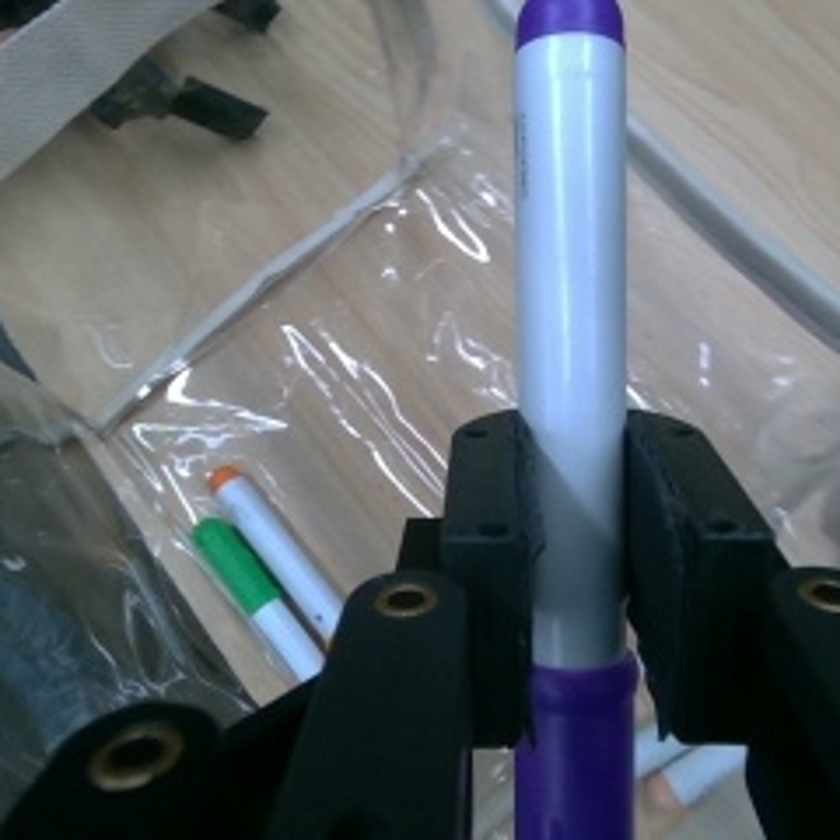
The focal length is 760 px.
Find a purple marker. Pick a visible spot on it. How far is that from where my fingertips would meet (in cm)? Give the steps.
Where the fingertips would meet: at (566, 464), depth ≈ 11.2 cm
Purple marker: at (572, 796), depth ≈ 10.8 cm
Ahead = object depth - fingertip depth = 10.8 - 11.2 = -0.4 cm
Right of the fingertips ≈ 0.1 cm
Down from the fingertips ≈ 4.7 cm
Straight-line distance = √(ahead² + right² + down²) = √((-0.4)² + 0.1² + 4.7²) = 4.7 cm
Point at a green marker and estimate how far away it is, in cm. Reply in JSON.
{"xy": [222, 544], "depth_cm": 31.4}
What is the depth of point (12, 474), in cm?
34.0
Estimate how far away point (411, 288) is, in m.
0.360
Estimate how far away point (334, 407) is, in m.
0.344
